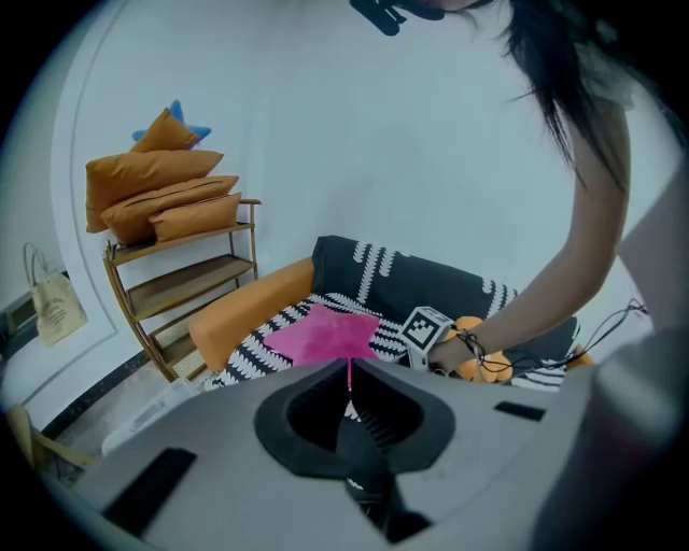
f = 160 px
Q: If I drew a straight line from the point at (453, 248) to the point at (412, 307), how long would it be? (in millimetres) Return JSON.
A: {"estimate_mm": 316}
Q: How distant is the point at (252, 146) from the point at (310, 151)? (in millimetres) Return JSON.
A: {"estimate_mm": 416}
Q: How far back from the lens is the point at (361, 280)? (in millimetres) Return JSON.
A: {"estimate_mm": 725}
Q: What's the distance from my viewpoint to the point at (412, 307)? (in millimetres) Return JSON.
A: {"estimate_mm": 669}
